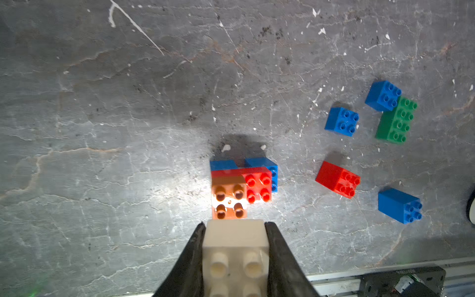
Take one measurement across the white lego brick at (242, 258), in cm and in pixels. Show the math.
True size ≈ 3.0 cm
Edges: (202, 258), (268, 258)
Apparent size = 268 - 202 = 66 px
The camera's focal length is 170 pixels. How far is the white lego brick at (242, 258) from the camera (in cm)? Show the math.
Depth = focal length · true size / apparent size = 170 · 3.0 / 66 = 7.7 cm
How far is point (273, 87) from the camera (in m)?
0.223
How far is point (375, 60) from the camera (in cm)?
24.9
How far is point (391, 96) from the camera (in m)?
0.240
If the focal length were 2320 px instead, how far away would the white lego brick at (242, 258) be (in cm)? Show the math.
Depth = focal length · true size / apparent size = 2320 · 3.0 / 66 = 105.5 cm
